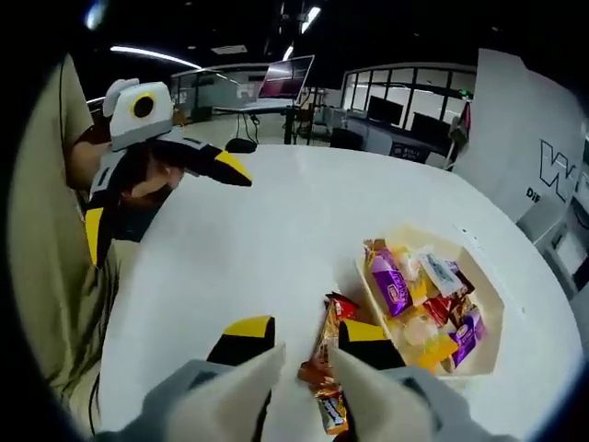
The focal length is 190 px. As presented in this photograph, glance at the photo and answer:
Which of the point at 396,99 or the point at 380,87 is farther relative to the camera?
the point at 380,87

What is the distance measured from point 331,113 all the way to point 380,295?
479.7 cm

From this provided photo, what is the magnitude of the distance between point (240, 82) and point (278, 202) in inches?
216.01

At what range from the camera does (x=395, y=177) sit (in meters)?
0.493

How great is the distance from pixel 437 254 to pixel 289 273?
0.204 m

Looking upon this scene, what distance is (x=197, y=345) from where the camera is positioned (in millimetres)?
126

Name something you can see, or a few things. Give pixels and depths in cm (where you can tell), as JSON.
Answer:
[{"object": "red-orange foil snack packet", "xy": [325, 365]}, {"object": "white desk", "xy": [258, 239], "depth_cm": 23.7}]

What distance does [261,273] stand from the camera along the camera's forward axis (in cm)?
19.8

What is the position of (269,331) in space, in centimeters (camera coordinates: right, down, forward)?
(-1.7, 4.9, 8.5)

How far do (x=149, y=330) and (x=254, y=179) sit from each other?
32.3cm

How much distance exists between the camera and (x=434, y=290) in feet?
0.571

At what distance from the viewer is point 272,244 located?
0.233 metres

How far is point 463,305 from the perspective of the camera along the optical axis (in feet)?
0.510

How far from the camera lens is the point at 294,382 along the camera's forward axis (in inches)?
4.57

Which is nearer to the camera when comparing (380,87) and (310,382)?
(310,382)

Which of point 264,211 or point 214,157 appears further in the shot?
point 264,211

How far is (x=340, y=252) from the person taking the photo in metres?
0.235

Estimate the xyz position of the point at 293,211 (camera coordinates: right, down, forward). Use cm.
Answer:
(-1.6, -3.1, 29.5)
